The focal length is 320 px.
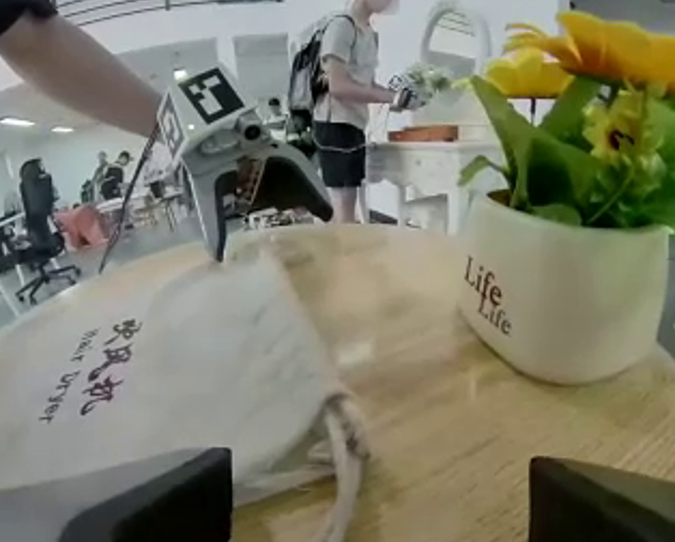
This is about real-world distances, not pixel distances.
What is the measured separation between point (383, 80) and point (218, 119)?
2512 mm

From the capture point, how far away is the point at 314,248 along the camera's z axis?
0.356 meters

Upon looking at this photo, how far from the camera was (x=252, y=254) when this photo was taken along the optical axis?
1.102 feet

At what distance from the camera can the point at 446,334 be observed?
184 mm

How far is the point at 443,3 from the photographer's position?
157.3cm

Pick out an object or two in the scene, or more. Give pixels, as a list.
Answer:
- person (370, 63)

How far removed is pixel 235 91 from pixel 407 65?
2.244m

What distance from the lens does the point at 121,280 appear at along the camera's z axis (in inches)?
14.06

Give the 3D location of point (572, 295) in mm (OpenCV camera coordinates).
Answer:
(101, 9, 119)

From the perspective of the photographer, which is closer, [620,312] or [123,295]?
[620,312]

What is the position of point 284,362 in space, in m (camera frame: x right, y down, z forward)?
(-0.028, 0.047, 0.166)

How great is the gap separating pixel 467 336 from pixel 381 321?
0.184 feet

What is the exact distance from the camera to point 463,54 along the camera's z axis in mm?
1638

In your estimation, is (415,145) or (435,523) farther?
(415,145)

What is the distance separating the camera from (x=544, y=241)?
12.5 centimetres

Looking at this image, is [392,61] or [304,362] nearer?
[304,362]

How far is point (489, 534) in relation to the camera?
0.078 meters

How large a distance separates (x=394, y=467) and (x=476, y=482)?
31mm
